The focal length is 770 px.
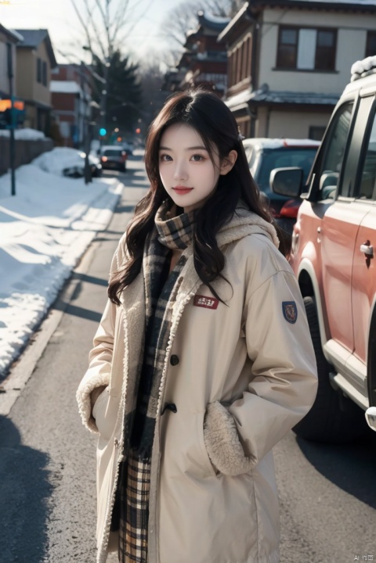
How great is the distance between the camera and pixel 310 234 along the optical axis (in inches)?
198

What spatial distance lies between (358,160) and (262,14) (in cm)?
2921

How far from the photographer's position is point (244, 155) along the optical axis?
7.75 feet

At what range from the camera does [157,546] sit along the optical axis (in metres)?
2.18

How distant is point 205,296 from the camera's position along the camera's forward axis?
2.17 m

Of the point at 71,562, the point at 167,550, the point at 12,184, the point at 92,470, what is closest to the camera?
the point at 167,550

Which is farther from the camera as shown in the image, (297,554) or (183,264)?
(297,554)

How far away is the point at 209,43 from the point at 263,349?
5437 cm

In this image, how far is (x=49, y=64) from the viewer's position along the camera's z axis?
55562mm

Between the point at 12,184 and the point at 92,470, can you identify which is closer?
the point at 92,470

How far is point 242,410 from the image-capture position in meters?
2.11

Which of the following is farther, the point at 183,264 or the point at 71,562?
the point at 71,562

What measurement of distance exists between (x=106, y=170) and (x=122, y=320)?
53.5 metres

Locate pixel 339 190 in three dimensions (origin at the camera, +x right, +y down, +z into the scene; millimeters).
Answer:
(898, -541, 4578)

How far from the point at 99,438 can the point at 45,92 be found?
53191mm

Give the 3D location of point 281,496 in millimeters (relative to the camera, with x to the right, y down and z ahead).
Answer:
(516, 1185, 4258)

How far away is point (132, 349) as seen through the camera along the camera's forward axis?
223cm

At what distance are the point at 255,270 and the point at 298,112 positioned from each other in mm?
31562

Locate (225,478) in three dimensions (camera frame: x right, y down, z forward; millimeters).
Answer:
(105, 556, 2182)

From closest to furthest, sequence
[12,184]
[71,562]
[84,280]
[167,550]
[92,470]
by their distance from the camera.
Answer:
[167,550] < [71,562] < [92,470] < [84,280] < [12,184]

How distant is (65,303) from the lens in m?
9.99

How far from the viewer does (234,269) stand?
2.18 metres

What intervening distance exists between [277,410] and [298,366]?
137 millimetres
